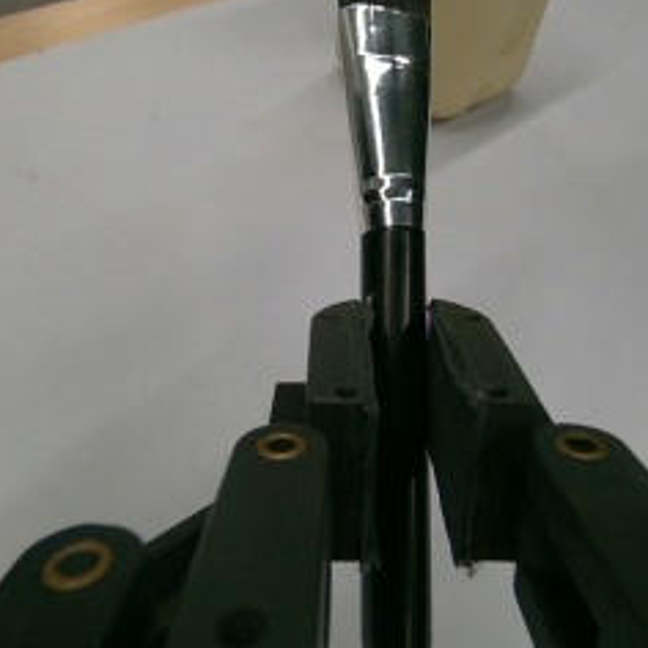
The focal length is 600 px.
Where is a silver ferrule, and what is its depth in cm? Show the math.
Pixel: (385, 37)
Edge pixels: (350, 118), (426, 118)
Span in pixels = 426 − 350 = 76 px
True span ≈ 1.2 cm
Depth = focal length × true span / span in pixels = 600 × 1.2 / 76 = 9.5 cm
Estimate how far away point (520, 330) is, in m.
0.217
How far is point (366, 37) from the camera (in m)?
0.098
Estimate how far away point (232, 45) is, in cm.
33.5
